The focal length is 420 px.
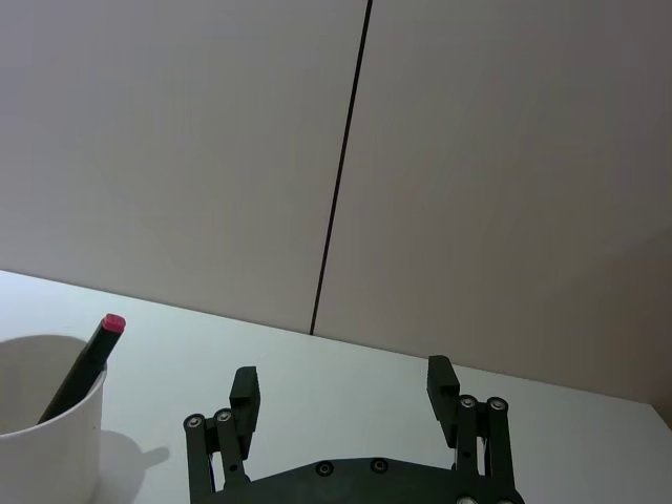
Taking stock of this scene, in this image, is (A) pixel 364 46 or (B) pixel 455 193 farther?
(B) pixel 455 193

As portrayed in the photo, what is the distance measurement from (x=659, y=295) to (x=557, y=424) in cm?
17.8

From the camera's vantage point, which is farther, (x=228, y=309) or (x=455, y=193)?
(x=228, y=309)

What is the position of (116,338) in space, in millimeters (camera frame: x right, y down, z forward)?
(-138, 55, 262)

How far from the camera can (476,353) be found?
0.51 metres

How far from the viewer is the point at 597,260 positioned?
1.407 feet

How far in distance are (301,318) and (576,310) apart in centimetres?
31.7

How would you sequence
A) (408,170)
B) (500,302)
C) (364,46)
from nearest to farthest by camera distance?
(364,46)
(408,170)
(500,302)

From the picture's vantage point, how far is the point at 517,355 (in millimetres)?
500

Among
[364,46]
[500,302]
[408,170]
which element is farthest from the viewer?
[500,302]

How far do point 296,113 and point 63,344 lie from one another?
0.28 m

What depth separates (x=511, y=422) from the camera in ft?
1.49

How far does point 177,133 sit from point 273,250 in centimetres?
16.0

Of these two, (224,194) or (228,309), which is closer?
(224,194)

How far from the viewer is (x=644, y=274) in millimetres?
428

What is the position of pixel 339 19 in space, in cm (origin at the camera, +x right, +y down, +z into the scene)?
(0.7, -20.5, 36.1)

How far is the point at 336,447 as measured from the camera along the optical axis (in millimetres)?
389

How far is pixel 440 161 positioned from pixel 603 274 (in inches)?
8.50

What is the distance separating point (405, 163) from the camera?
411 mm

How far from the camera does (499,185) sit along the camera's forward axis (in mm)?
408

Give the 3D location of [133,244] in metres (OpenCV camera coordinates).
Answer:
(-0.239, -0.010, 0.496)

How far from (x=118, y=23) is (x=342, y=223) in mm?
289

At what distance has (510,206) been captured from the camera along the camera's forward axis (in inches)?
16.36
